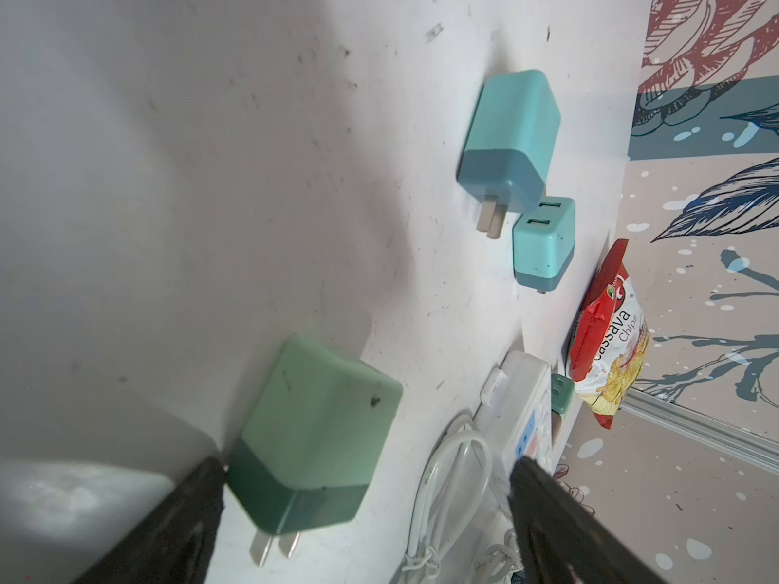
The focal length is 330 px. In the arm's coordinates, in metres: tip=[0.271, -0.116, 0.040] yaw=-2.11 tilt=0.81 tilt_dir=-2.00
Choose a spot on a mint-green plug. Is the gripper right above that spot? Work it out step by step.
Mint-green plug: at (319, 439)
Spot straight below the gripper: (349, 463)
Gap right in the image ~ -0.009 m
Gap up in the image ~ 0.013 m
Image right, in the arm's axes = (cos(yaw), sin(yaw)) = (cos(-2.11), sin(-2.11)) = (-0.513, -0.858)
Image up, in the arm's axes = (-sin(yaw), cos(yaw)) = (0.858, -0.513)
Move = gap right * image right + gap up * image up = -0.009 * (-0.513, -0.858) + 0.013 * (0.858, -0.513) = (0.016, 0.001) m
Target = tip + move = (0.271, -0.116) + (0.016, 0.001) = (0.287, -0.115) m
Length of the move = sqrt(0.016**2 + 0.001**2) = 0.016 m
Lined up (within 0.02 m)? 0.016 < 0.02, so yes
